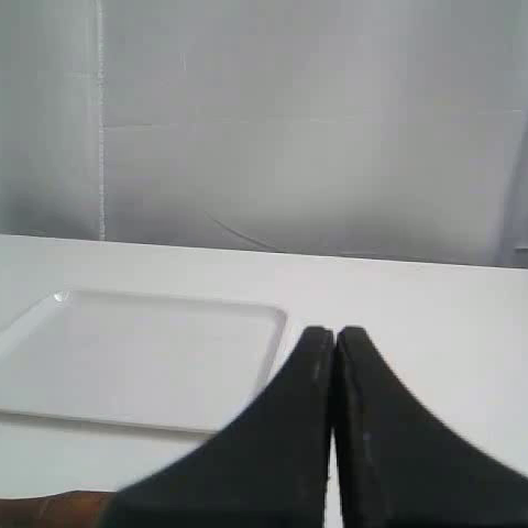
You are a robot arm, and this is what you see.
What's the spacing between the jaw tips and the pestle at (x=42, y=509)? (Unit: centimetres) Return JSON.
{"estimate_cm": 27.9}
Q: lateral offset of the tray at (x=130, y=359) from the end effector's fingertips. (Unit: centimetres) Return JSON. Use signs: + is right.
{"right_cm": -17.4}
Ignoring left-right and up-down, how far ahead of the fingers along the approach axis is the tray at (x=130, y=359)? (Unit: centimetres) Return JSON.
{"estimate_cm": 32.3}
